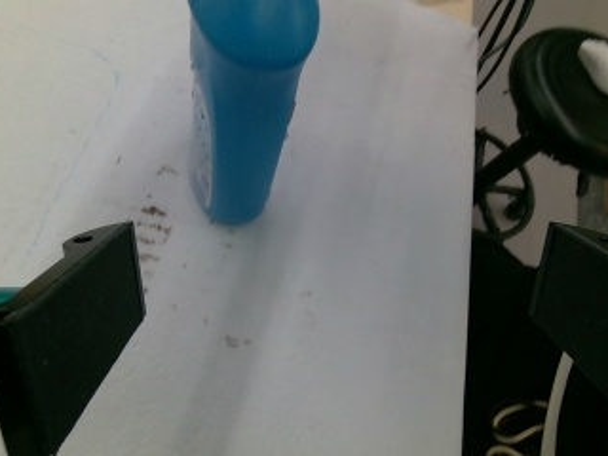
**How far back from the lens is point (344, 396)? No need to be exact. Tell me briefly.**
27 centimeters from the camera.

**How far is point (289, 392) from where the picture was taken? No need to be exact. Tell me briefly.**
Roughly 26 centimeters from the viewpoint.

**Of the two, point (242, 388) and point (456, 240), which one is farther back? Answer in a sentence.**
Point (456, 240) is further away.

